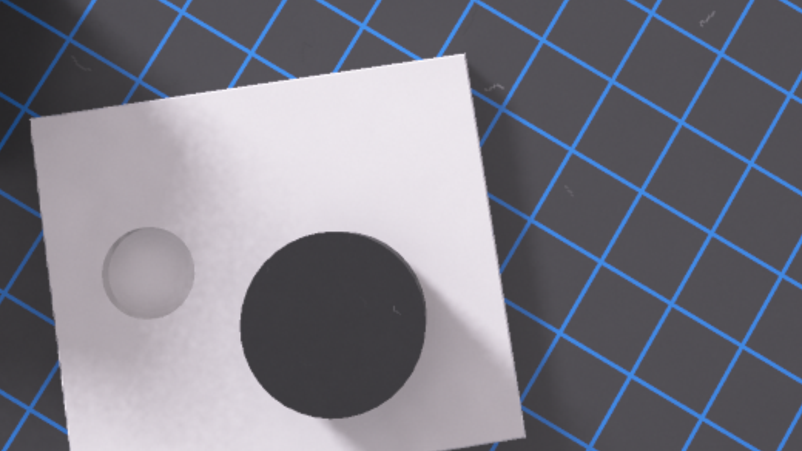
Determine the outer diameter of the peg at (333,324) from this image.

1.7 inches

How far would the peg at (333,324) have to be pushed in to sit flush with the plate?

0.9 inches

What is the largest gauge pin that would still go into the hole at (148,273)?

0.9 inches

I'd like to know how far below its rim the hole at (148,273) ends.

0.2 inches

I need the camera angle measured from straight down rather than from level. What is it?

2 deg

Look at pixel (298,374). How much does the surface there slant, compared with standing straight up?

90 deg

